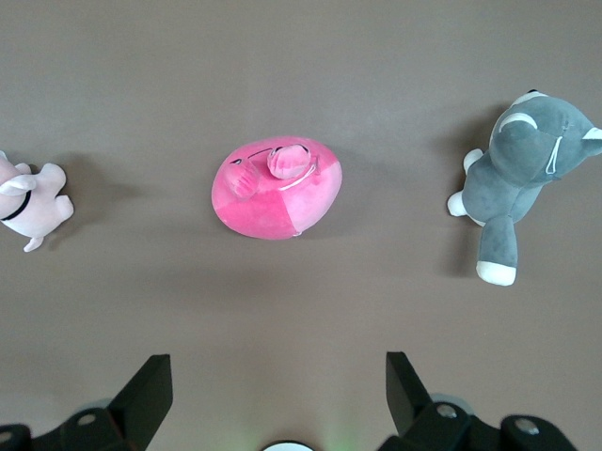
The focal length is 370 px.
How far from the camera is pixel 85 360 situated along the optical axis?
669 mm

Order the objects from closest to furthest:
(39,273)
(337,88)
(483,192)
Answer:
(483,192), (337,88), (39,273)

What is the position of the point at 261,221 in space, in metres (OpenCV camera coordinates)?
(-0.056, -0.008, 0.492)

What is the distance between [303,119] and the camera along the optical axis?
0.587 metres

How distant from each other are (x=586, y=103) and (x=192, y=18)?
0.637 m

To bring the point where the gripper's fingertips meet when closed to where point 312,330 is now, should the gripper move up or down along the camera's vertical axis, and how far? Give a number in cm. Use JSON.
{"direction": "down", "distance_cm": 12.5}

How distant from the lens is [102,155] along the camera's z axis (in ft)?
1.979

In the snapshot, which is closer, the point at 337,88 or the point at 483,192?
the point at 483,192

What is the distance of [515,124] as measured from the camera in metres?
0.434

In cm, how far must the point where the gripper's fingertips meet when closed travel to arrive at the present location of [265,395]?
57.3

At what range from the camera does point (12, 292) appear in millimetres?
649

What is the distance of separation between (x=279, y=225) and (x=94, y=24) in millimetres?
441

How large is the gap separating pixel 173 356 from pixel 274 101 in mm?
486

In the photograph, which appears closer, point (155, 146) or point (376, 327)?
point (155, 146)

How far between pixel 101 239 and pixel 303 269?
35.5 centimetres

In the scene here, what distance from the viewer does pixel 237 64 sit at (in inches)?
22.60

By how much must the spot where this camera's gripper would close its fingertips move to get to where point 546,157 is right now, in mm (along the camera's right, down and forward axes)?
(313, -146, 284)

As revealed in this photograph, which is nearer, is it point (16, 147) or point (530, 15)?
point (530, 15)

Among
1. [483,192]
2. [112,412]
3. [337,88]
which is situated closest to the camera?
[112,412]

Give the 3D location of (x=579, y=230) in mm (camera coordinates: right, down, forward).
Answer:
(467, 6, 608)

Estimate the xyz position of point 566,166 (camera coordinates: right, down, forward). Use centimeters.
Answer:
(33.4, -7.7, 45.7)

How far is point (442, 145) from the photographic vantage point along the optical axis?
23.20 inches

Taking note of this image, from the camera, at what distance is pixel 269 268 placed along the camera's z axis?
0.632m

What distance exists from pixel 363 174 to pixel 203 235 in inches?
11.38

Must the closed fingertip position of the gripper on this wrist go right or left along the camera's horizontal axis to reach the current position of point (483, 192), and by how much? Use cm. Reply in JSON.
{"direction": "right", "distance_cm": 27.3}

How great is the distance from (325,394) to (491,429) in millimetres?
622

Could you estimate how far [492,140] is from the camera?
0.489 metres
